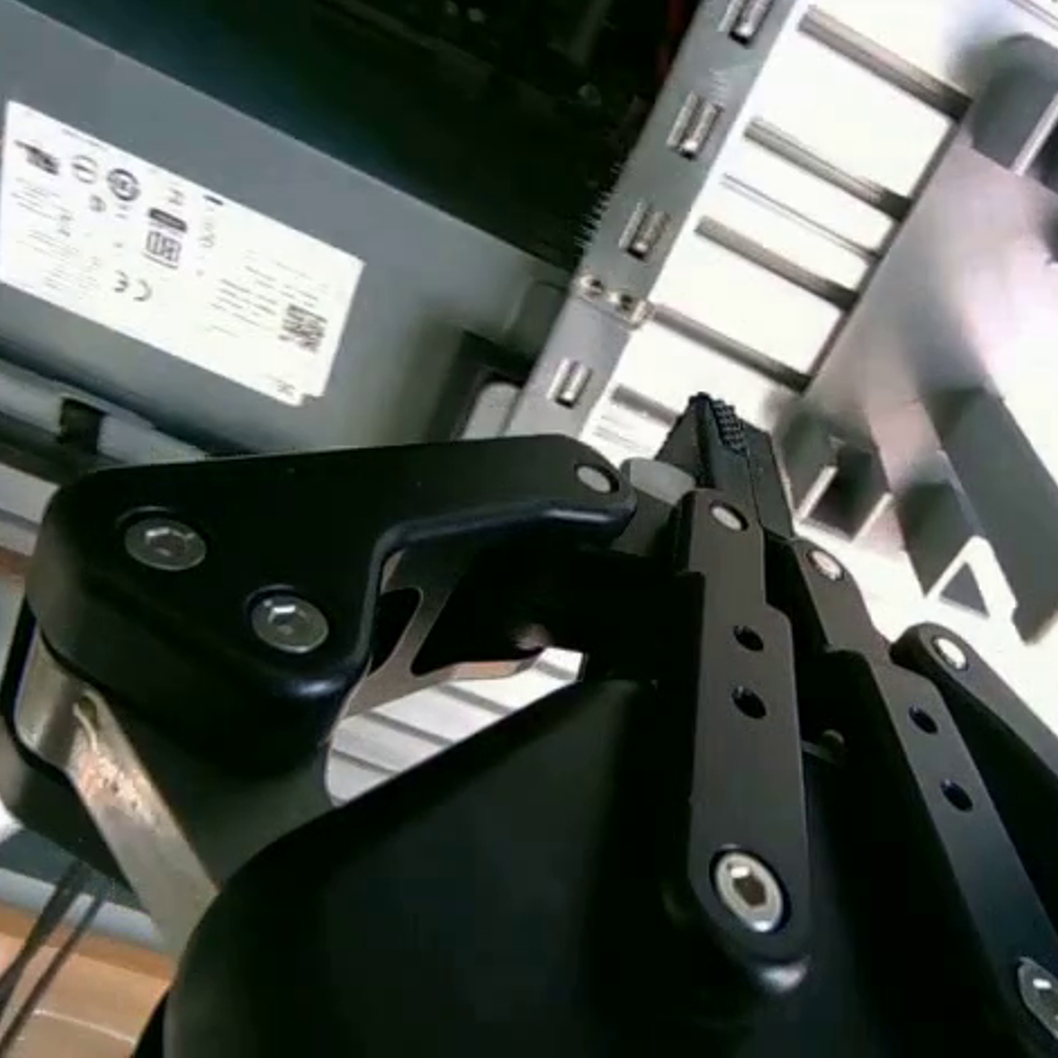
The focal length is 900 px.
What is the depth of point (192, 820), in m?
0.068
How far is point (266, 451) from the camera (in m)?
0.226
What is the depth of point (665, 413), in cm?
38.6
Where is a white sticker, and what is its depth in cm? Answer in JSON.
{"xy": [111, 237], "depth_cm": 19.9}
